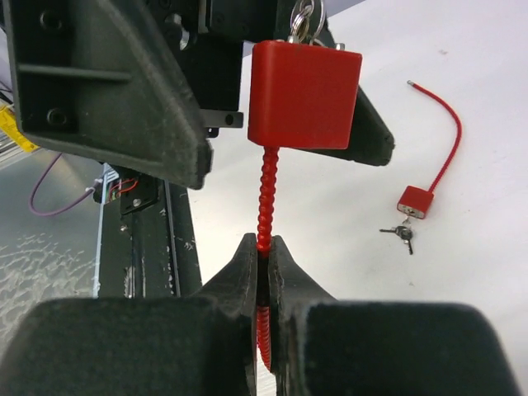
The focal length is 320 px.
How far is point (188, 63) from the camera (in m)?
0.16
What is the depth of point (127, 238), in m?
0.52
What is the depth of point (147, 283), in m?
0.46
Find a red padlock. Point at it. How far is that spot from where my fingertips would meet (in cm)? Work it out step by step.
Where the fingertips would meet: pixel (265, 242), depth ≈ 14.9 cm
Red padlock: pixel (305, 84), depth ≈ 10.1 cm
Forward = object depth − fingertip depth = 10.1 − 14.9 = -4.8 cm
Right of the fingertips ≈ 1.3 cm
Down from the fingertips ≈ -5.5 cm
Distance = √(forward² + right² + down²) = √((-4.8)² + 1.3² + (-5.5)²) = 7.4 cm
